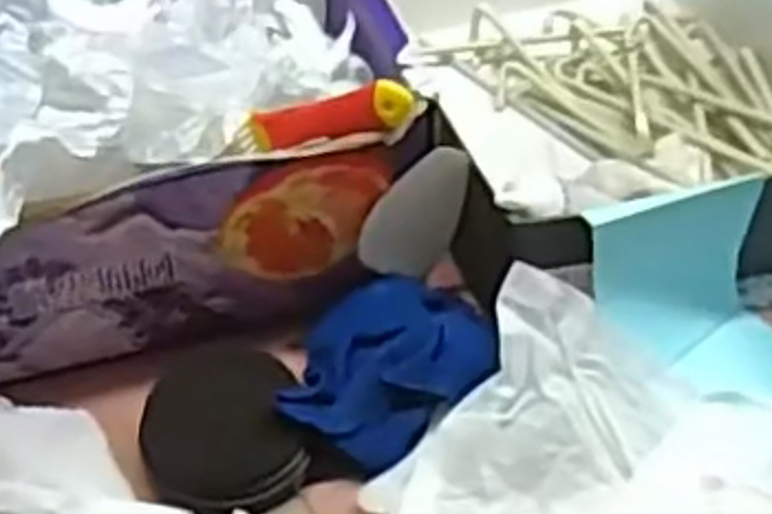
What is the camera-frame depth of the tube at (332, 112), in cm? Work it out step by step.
Opposite edges: (247, 129), (416, 101)
Real span across the view ≈ 8.9 cm
Span in the image = √((416 − 247)² + (129 − 101)²) = 171 px
Focal length ≈ 1290 px
Distance = focal length × real span / span in the image = 1290 × 8.9 / 171 = 67.1 cm
